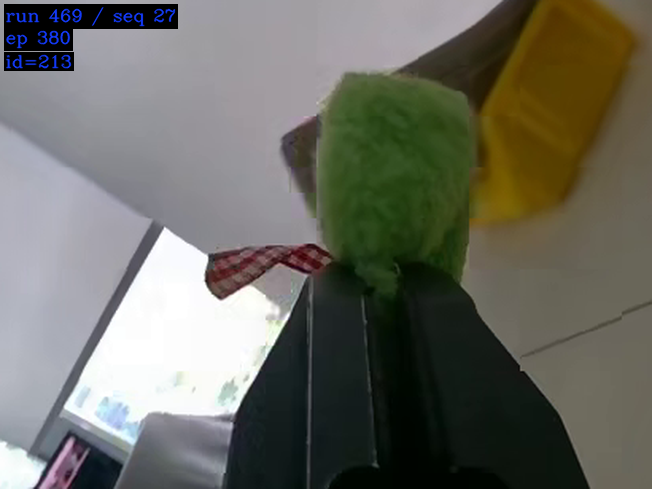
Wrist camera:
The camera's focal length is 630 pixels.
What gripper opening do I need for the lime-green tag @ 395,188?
Around 23 millimetres.
